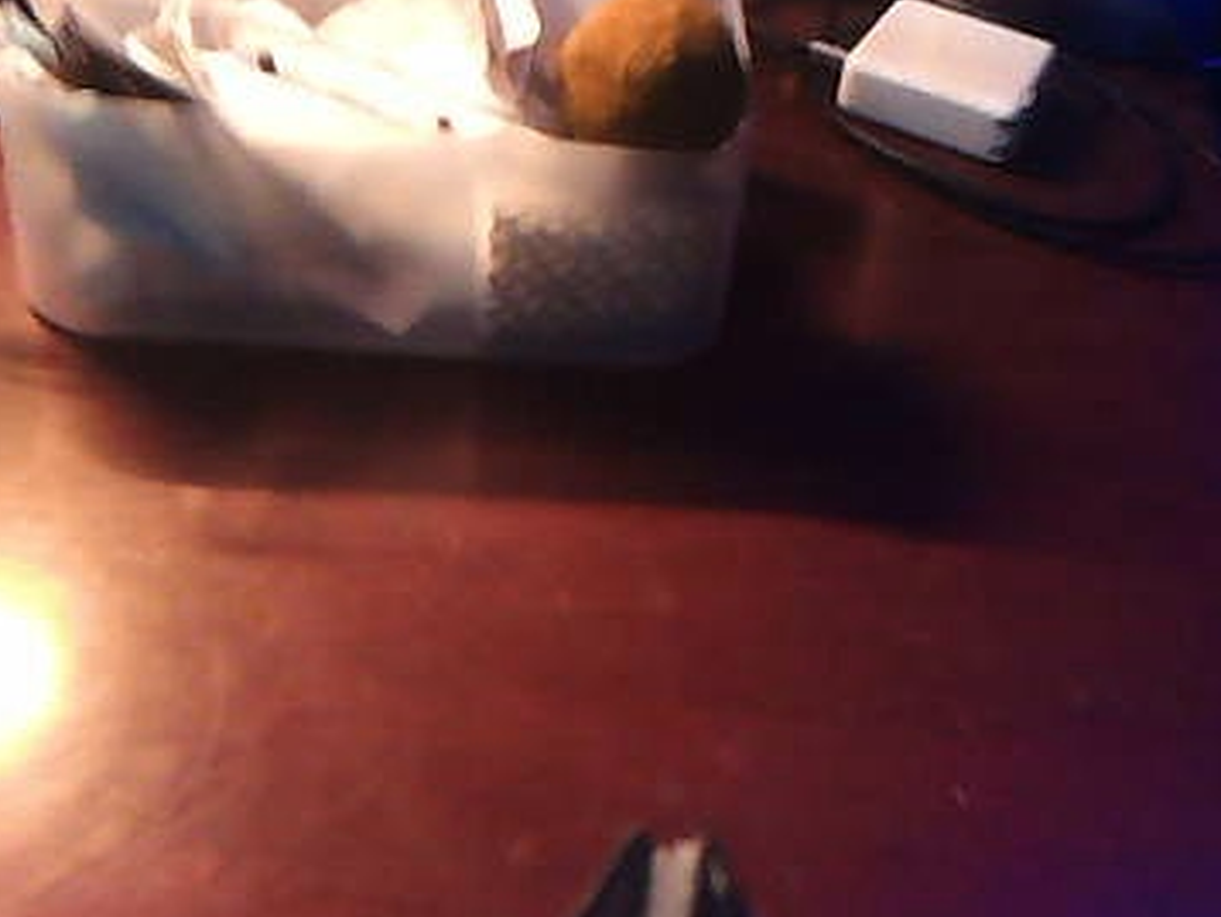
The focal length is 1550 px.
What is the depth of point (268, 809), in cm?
35.7
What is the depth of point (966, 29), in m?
0.70
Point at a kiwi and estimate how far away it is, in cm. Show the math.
Location: (648, 70)
Edges: (552, 65), (743, 65)
Size in pixels = 743 − 552 = 191 px
True size ≈ 5.8 cm
Distance = focal length × true size / size in pixels = 1550 × 5.8 / 191 = 47.1 cm
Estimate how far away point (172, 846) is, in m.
0.34
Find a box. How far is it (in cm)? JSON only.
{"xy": [353, 254], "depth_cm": 47.2}
